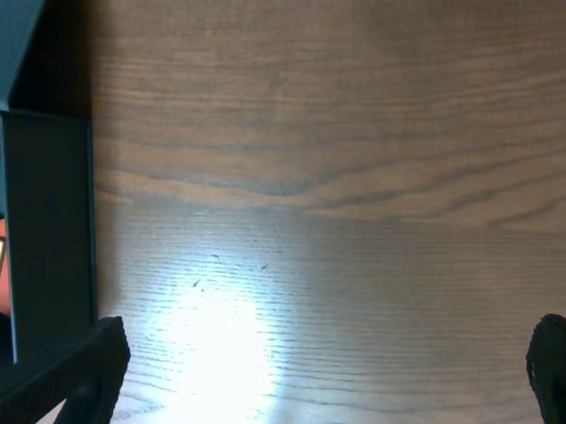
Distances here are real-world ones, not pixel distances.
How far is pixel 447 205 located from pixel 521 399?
176mm

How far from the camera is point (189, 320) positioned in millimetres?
331

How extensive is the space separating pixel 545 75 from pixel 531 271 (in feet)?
0.485

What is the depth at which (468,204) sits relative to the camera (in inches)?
11.24

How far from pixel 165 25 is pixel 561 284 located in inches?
14.45

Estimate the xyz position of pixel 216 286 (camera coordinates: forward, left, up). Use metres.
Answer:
(0.323, 0.055, -0.062)

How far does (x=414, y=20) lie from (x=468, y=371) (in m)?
0.280

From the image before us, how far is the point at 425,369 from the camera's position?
31.0 cm

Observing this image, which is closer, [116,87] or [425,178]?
[425,178]

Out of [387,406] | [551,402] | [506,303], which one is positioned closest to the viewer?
[551,402]

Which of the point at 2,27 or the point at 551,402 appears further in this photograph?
the point at 2,27

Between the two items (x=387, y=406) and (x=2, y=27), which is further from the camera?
(x=387, y=406)

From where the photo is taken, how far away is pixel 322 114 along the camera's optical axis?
29.0 cm

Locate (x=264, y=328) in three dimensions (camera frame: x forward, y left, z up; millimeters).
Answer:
(323, 15, -97)

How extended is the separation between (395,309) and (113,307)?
0.239 meters

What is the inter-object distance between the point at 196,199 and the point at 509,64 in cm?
25.9

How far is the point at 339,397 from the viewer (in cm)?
32.4

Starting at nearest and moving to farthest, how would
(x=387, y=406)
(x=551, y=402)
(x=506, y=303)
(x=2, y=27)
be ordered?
(x=551, y=402), (x=2, y=27), (x=506, y=303), (x=387, y=406)

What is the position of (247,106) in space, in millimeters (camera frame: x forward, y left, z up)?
(297, 27, 81)

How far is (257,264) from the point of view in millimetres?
315

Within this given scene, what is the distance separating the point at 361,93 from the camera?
0.284 metres

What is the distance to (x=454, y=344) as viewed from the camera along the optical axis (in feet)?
0.996

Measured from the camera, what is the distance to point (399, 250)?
0.298 m
